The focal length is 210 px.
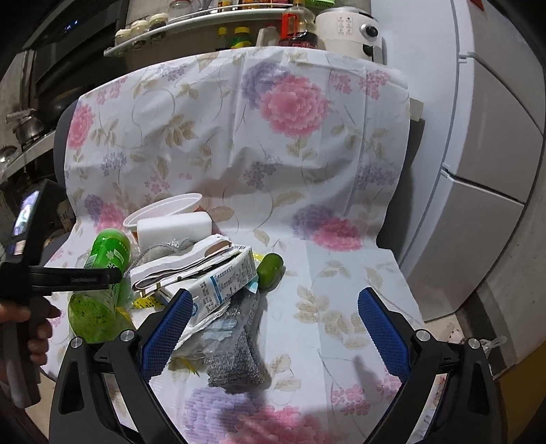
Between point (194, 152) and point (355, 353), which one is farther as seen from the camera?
point (194, 152)

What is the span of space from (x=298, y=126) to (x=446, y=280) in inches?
24.92

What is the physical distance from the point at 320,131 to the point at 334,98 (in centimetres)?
6.7

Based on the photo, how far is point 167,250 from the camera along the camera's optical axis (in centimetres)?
23.7

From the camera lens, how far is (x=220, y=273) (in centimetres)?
20.6

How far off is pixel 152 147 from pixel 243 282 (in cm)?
29.6

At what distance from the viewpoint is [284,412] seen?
0.151m

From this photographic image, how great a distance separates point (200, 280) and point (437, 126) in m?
0.535

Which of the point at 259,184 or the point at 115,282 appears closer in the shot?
the point at 115,282

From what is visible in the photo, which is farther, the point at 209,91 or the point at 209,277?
the point at 209,91

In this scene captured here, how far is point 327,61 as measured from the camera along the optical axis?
27.1cm

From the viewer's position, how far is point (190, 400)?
0.152 m

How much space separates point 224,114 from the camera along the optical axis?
0.305m

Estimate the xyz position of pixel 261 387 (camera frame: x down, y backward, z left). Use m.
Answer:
(0.160, -0.175, 0.014)

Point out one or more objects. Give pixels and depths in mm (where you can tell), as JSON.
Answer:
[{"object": "bottle", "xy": [110, 254], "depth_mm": 228}, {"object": "small green fruit", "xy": [269, 266], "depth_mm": 297}, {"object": "white fridge", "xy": [484, 171]}, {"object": "grey mesh scrubber", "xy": [235, 355]}]

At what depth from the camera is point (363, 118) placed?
0.967 feet

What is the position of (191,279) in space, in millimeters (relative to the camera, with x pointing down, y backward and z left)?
(47, -195, 84)

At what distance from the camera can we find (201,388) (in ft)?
0.545
